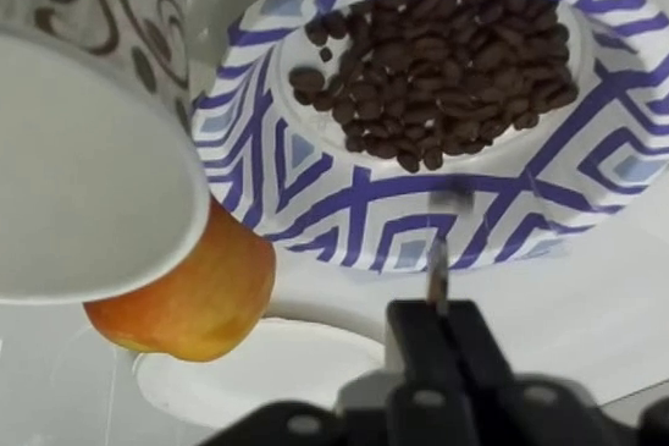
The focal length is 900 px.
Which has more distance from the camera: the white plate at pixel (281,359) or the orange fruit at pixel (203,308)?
the white plate
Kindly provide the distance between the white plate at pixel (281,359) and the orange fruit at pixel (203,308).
15.8 cm
